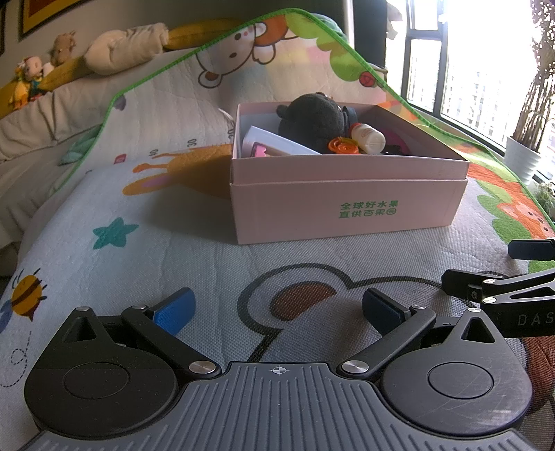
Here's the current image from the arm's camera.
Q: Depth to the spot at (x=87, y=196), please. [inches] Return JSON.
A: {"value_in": 10.0}
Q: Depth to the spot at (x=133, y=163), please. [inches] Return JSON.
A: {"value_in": 12.9}
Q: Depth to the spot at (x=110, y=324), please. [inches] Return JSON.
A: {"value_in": 3.1}
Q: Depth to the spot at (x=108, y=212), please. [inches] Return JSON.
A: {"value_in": 9.0}
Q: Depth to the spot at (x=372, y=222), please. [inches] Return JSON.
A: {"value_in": 7.7}
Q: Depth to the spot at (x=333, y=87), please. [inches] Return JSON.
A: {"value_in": 21.0}
